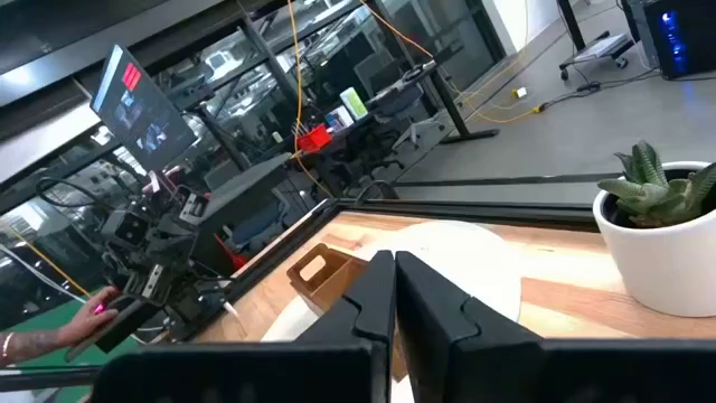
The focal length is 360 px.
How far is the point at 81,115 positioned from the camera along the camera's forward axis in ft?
9.148

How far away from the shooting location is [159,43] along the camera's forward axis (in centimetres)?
295.6

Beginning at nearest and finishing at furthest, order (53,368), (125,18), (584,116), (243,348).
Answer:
(243,348)
(53,368)
(584,116)
(125,18)

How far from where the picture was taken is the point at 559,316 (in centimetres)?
28.3

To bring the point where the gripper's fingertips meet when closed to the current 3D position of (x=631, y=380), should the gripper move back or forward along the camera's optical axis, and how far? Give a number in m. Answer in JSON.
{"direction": "back", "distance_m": 0.072}

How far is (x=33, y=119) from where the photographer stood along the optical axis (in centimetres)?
265.9

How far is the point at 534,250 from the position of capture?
14.26 inches

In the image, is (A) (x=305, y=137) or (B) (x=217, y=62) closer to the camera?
(A) (x=305, y=137)

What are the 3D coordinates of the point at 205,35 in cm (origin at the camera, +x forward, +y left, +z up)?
(311.6, 137.8, 144.4)

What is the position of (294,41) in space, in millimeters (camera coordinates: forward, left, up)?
(3516, 684, 1558)

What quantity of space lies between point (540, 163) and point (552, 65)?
6.341 ft

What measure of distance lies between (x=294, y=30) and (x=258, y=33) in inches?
13.62

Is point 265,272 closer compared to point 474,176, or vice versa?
point 265,272

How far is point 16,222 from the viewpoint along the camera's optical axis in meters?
2.710

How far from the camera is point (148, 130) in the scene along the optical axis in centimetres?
119.0

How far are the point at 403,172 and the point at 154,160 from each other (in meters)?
2.518

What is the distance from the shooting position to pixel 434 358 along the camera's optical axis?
6.8cm

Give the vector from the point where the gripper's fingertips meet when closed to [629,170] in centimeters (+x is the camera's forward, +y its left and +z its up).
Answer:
(13.7, -16.9, 4.1)

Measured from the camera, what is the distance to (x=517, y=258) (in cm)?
36.6

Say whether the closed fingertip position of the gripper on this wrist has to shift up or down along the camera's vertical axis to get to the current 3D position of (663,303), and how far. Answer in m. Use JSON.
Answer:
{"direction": "down", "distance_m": 0.046}

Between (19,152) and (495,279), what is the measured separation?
3524mm

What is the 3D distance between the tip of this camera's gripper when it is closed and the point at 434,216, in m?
0.444

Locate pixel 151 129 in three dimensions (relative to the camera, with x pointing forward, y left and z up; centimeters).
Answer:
(117.3, 69.2, 24.0)

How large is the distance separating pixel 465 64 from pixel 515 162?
2.665 metres

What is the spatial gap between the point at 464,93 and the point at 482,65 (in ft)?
2.006

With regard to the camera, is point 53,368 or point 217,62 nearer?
point 53,368

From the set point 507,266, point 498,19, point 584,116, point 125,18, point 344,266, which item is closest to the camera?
point 507,266
